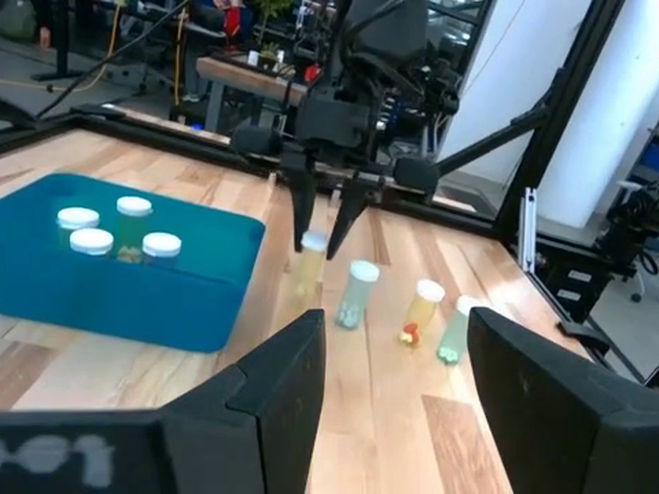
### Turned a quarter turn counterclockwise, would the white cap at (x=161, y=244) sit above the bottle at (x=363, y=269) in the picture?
No.

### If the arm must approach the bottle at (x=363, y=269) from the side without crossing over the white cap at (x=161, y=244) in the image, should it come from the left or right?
Right.

